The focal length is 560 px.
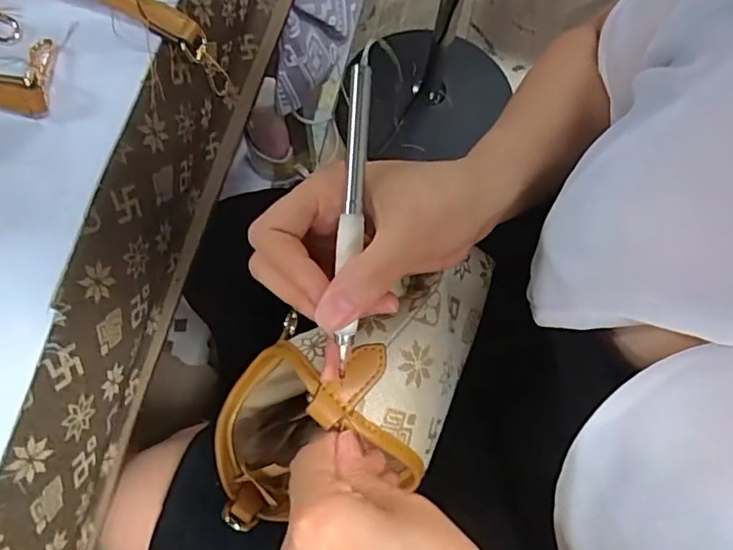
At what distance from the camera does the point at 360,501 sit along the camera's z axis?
0.661 ft

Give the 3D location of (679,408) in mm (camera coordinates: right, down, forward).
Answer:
(108, 46, 193)

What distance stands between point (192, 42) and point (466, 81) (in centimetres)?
84.9

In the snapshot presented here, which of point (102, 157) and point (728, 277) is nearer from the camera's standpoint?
point (728, 277)

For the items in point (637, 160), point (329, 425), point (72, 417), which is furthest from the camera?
point (72, 417)

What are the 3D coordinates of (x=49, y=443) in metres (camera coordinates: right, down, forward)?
(-0.164, 0.087, 0.287)

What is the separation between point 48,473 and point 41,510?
1.9cm

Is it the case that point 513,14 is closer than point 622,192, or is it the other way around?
point 622,192

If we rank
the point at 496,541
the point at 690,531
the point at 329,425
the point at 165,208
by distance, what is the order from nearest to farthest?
the point at 690,531
the point at 329,425
the point at 165,208
the point at 496,541

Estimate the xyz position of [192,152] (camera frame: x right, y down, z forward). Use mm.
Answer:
(-119, -84, 380)

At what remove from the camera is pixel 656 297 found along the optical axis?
208 mm

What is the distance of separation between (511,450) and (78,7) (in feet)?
1.473

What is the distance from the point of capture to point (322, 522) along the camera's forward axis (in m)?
0.189

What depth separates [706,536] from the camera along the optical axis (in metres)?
0.179

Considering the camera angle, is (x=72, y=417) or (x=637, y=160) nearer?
(x=637, y=160)

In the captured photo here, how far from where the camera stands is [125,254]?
321mm

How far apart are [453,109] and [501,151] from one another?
849 millimetres

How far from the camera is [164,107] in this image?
33.4 cm

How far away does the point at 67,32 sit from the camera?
12.84 inches

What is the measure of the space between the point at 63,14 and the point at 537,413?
0.455 metres

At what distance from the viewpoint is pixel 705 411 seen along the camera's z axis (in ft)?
0.608

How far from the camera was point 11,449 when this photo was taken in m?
0.268

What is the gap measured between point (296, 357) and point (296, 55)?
0.383 m
